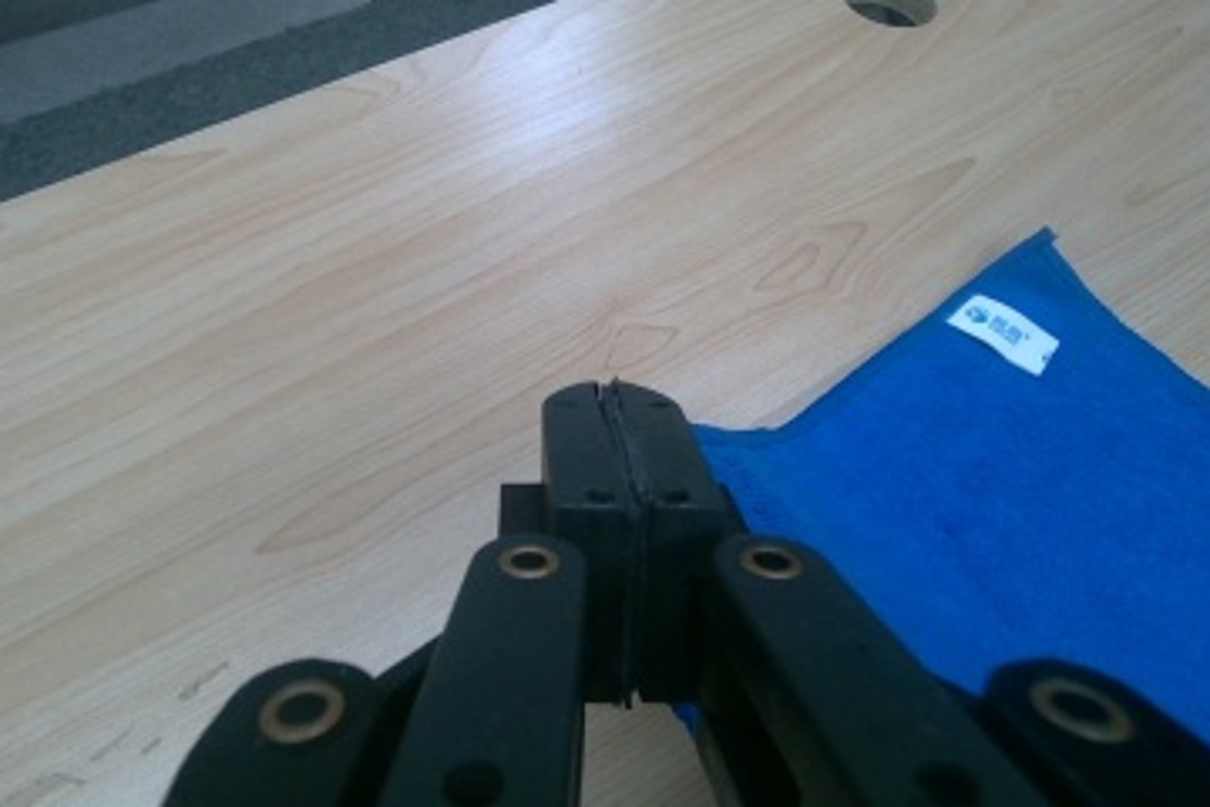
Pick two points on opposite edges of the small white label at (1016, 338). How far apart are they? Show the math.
Physical size: about 3.4 cm
Edges: (964, 306), (1050, 358)
Size in pixels = sqrt((1050 - 964)^2 + (358 - 306)^2) = 100 px
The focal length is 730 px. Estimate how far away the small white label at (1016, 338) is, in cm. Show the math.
Depth = focal length * physical size / size in pixels = 730 * 3.4 / 100 = 24.8 cm
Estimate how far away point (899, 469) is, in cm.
23.5
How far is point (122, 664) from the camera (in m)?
0.196
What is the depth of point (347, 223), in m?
0.280
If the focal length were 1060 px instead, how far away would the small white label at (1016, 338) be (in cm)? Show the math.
Depth = focal length * physical size / size in pixels = 1060 * 3.4 / 100 = 36.0 cm
